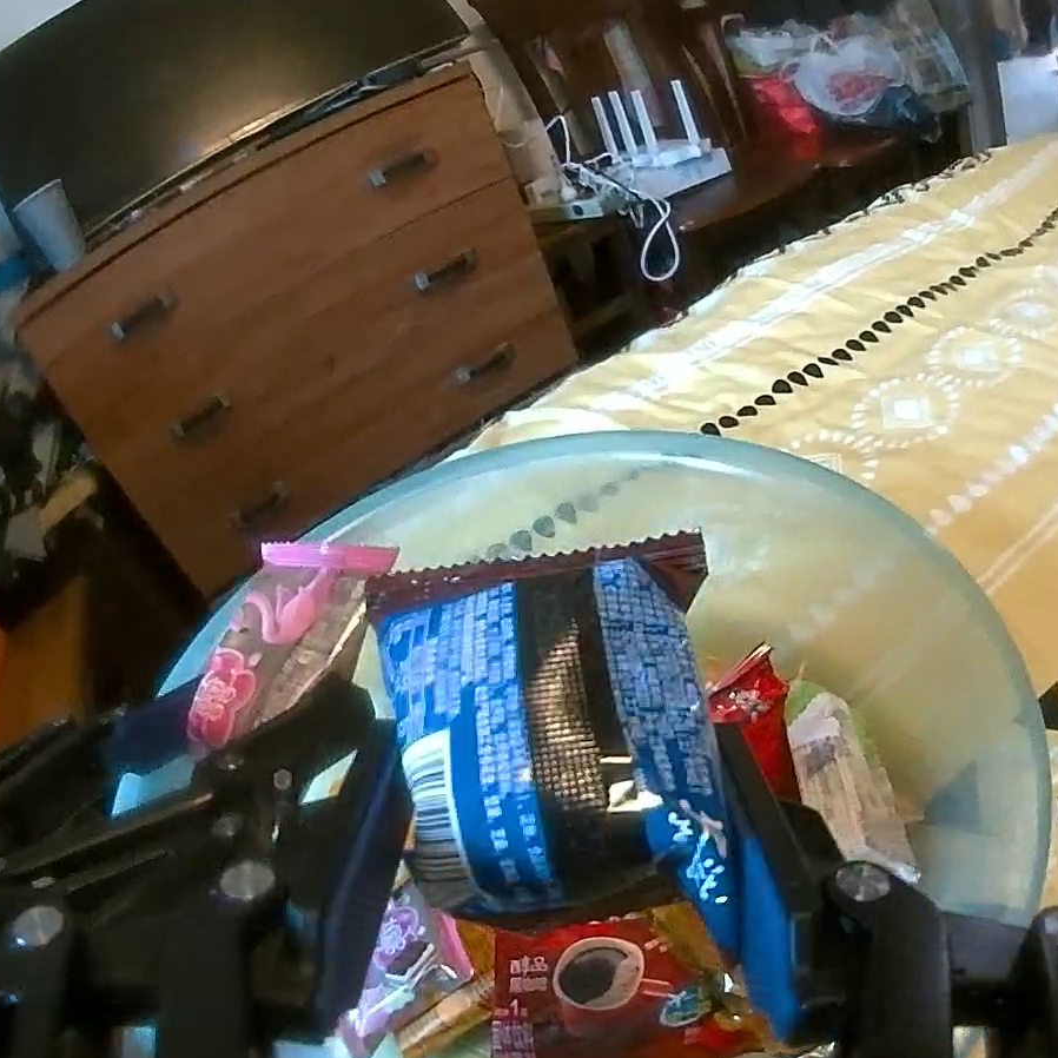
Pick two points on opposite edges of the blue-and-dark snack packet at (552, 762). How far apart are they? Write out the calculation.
True size ≈ 4.7 cm
Opposite edges: (407, 778), (713, 745)
Apparent size = √((713 - 407)² + (778 - 745)²) = 308 px
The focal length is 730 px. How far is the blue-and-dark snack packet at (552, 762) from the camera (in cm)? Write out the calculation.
Depth = focal length · true size / apparent size = 730 · 4.7 / 308 = 11.1 cm
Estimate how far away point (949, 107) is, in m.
1.352
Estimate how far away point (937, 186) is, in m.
0.715
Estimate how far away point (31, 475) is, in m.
0.897
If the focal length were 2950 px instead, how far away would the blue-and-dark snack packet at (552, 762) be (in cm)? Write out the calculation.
Depth = focal length · true size / apparent size = 2950 · 4.7 / 308 = 45.0 cm
